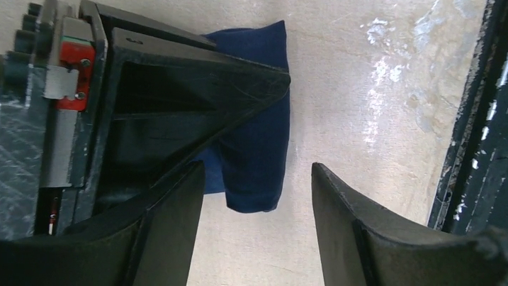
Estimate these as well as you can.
How much farther forward along the gripper's axis is the navy cloth at (244, 157) than the fingertips, in centimetres? Tell me briefly. 0.6cm or so.
How far laterally do the gripper fingers have to travel to be aligned with the navy cloth at (244, 157), in centimetres? Tell me briefly. About 0.7cm to the left, I think.
